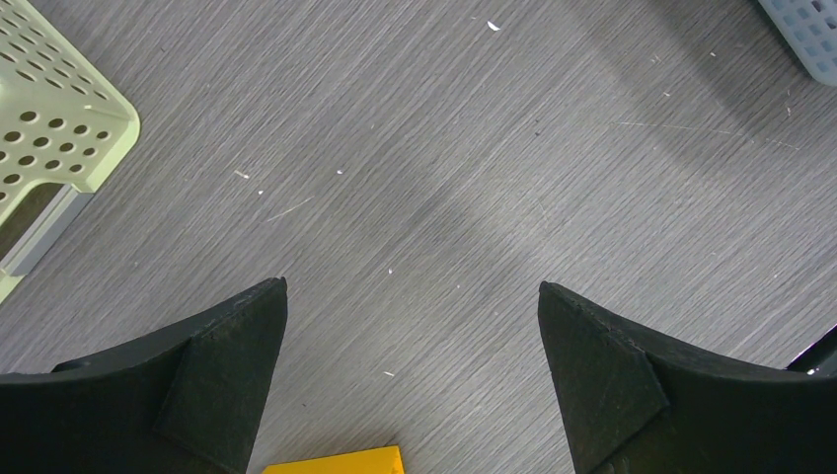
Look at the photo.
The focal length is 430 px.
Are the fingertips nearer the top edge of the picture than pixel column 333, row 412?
Yes.
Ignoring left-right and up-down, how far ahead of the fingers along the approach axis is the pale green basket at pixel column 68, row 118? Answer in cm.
13.2cm ahead.
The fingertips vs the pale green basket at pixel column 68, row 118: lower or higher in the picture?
The fingertips are lower in the picture.
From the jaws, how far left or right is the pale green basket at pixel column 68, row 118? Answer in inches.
Just about 8.0in left.
